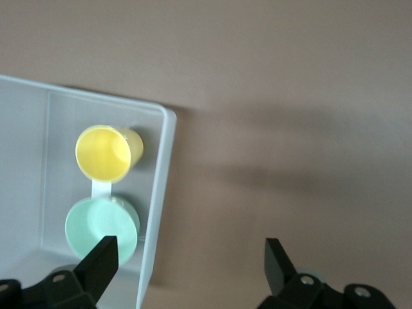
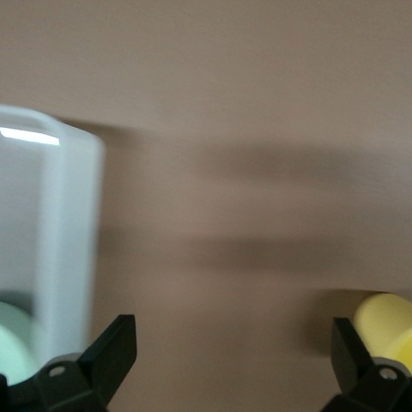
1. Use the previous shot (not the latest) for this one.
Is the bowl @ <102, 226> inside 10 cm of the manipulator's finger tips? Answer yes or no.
no
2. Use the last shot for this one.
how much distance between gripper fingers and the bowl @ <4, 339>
Around 24.0 cm, I'd say.
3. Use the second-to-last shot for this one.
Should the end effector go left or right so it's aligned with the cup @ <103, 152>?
Left, judging by the image.
